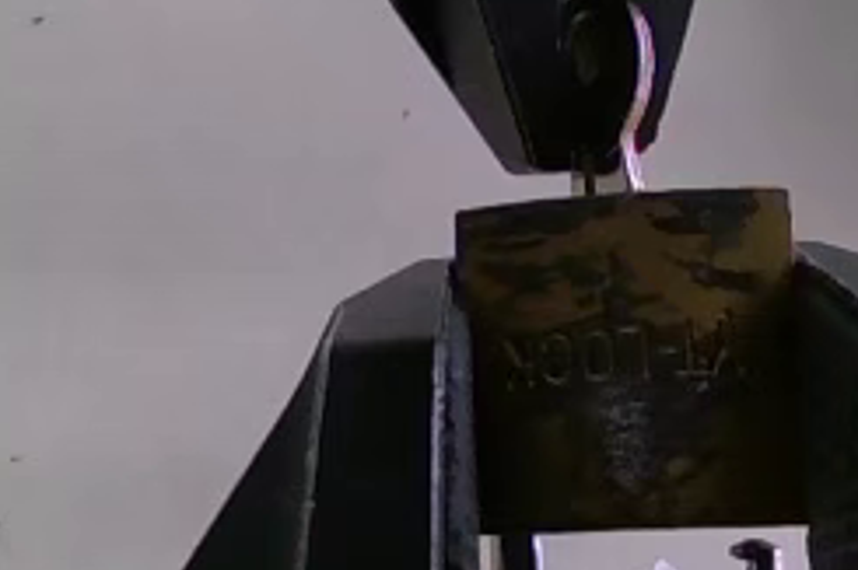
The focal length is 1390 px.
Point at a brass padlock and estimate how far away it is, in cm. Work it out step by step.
Pixel: (625, 316)
Edge pixels: (621, 197), (634, 525)
Apparent size = sqrt((634 - 621)^2 + (525 - 197)^2) = 328 px
Real size: about 2.2 cm
Depth = focal length * real size / apparent size = 1390 * 2.2 / 328 = 9.3 cm
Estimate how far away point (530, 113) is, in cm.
10.5
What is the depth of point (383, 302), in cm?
9.2
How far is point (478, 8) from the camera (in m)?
0.10
